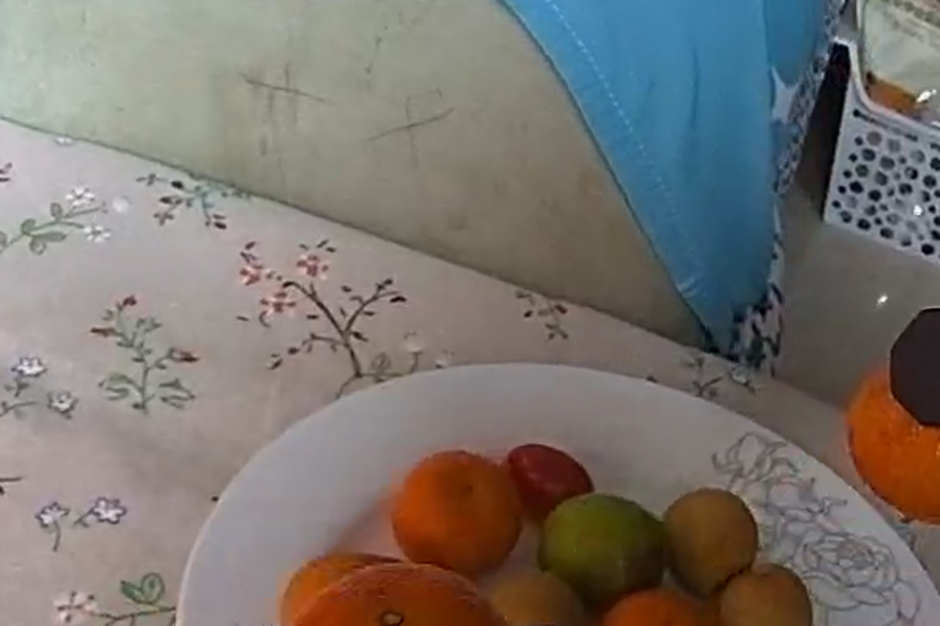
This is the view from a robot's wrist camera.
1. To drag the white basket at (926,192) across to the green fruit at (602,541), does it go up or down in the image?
down
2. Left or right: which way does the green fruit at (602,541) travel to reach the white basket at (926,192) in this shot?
right
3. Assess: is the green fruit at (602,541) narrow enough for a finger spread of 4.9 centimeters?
yes
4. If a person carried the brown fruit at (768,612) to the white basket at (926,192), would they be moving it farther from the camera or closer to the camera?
farther
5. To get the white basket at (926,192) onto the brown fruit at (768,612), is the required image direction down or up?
down
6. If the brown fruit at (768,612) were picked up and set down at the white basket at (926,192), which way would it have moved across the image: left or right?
right
